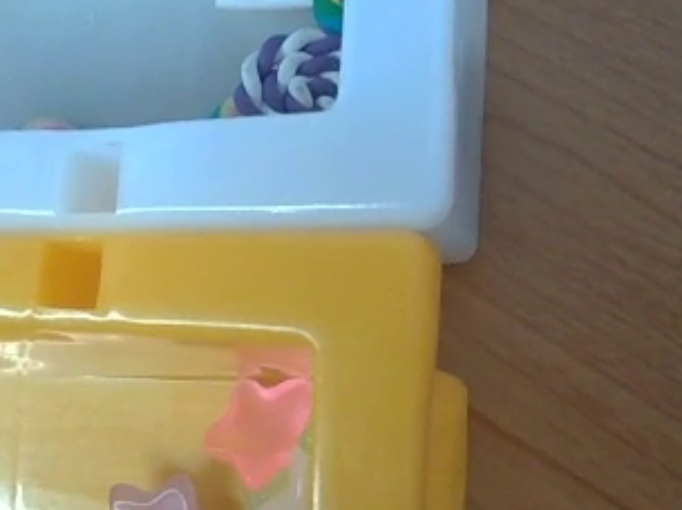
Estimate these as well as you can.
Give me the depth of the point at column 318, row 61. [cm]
14.0 cm
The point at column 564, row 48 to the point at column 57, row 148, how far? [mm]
100 mm
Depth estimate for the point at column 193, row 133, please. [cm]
8.2 cm
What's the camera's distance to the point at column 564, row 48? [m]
0.156 m
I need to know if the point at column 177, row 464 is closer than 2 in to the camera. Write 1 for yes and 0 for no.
0
